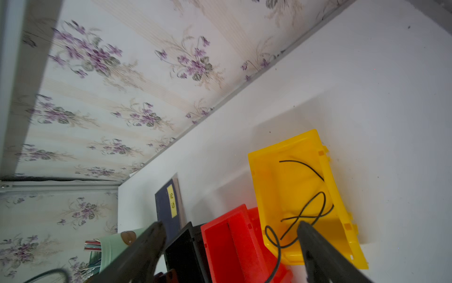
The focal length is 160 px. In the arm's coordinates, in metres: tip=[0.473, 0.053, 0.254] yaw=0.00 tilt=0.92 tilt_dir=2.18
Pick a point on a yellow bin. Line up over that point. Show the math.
Yellow bin: at (288, 184)
Spot straight below the gripper: (309, 200)
Offset right in the image ≈ -0.036 m
Offset up in the image ≈ 0.026 m
Image right, in the arm's axes = (cos(yaw), sin(yaw)) = (cos(0.00), sin(0.00)) = (1.000, 0.000)
Image up, in the arm's axes = (-sin(yaw), cos(yaw)) = (0.000, 1.000)
Move = offset right * image right + offset up * image up = -0.036 * (1.000, 0.000) + 0.026 * (0.000, 1.000) = (-0.036, 0.026) m
Goal = tip + move = (0.473, 0.053) + (-0.036, 0.026) = (0.437, 0.079) m
Length of the move = sqrt((-0.036)^2 + 0.026^2) = 0.044 m
Lined up before moving (within 0.02 m)? 0.044 >= 0.02, so no
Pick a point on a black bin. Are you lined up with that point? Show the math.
Black bin: at (179, 260)
Spot straight below the gripper: (309, 200)
Offset right in the image ≈ -0.301 m
Offset up in the image ≈ -0.149 m
Image right, in the arm's axes = (cos(yaw), sin(yaw)) = (cos(0.00), sin(0.00)) = (1.000, 0.000)
Image up, in the arm's axes = (-sin(yaw), cos(yaw)) = (0.000, 1.000)
Move = offset right * image right + offset up * image up = -0.301 * (1.000, 0.000) + (-0.149) * (0.000, 1.000) = (-0.301, -0.149) m
Goal = tip + move = (0.473, 0.053) + (-0.301, -0.149) = (0.172, -0.096) m
Length of the move = sqrt((-0.301)^2 + (-0.149)^2) = 0.336 m
Lined up (within 0.02 m)? 0.336 >= 0.02, so no
